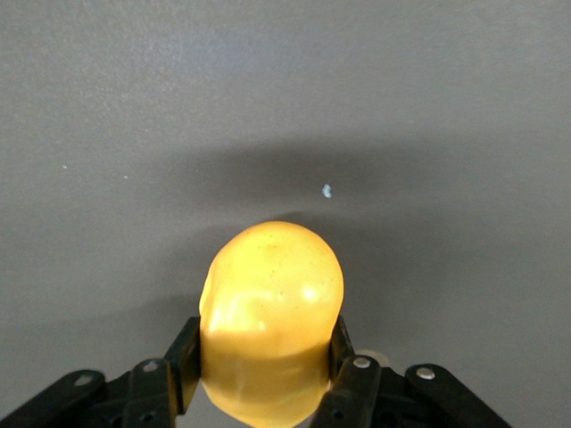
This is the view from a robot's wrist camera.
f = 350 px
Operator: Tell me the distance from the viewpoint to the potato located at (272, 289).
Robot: 12.0 centimetres
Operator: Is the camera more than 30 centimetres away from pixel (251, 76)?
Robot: No
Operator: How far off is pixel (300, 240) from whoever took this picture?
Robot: 13.2 centimetres
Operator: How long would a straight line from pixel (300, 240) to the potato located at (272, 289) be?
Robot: 2.2 centimetres
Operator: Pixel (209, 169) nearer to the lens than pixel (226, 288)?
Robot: No
